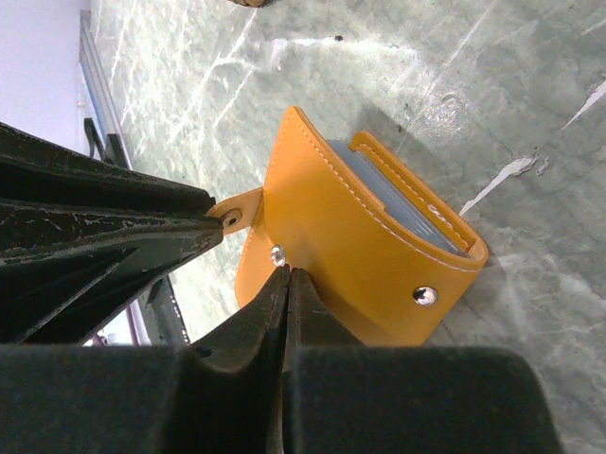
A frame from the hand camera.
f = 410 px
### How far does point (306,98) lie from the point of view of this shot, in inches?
About 6.8 in.

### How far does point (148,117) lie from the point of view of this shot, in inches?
About 14.6 in.

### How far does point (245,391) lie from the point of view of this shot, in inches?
About 1.9 in.

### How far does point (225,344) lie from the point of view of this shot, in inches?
About 3.1 in.

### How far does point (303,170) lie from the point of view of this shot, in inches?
About 5.4 in.

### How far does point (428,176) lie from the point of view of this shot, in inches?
About 5.0 in.

